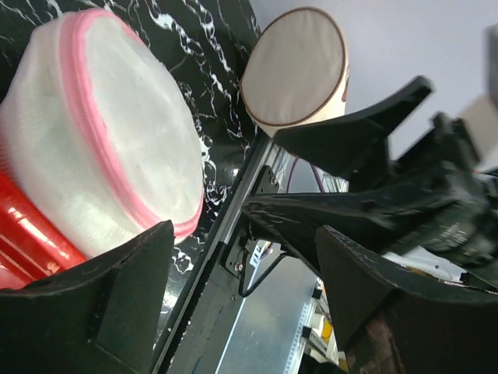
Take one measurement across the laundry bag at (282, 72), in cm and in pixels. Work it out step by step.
True span ≈ 15.9 cm
Edges: (241, 85), (347, 53)
Span in the image = √((347 − 241)² + (85 − 53)²) = 111 px
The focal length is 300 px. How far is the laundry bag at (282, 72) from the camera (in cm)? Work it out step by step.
Distance from the camera = focal length × true span / span in the image = 300 × 15.9 / 111 = 43.0 cm
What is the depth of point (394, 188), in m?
0.16
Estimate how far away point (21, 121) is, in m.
0.15
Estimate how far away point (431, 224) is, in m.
0.14
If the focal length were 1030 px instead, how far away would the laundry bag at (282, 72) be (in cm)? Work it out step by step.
Distance from the camera = focal length × true span / span in the image = 1030 × 15.9 / 111 = 147.5 cm
